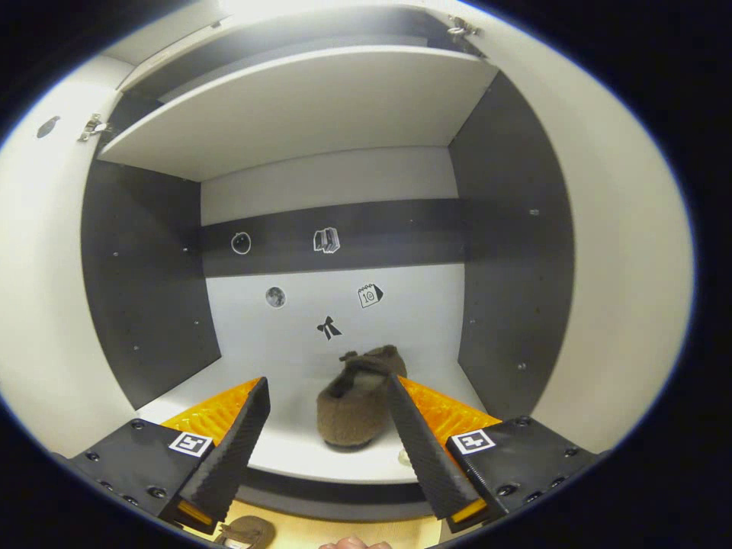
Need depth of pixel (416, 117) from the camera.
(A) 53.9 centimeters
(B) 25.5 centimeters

B

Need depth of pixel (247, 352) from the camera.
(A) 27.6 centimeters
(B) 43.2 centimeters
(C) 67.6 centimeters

B

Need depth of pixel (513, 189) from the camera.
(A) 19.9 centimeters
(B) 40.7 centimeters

A

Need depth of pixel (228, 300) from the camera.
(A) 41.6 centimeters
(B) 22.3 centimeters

A

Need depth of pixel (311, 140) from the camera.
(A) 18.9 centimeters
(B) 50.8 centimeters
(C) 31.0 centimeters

C

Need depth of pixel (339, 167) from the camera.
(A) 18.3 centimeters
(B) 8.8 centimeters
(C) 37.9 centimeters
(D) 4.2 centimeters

C

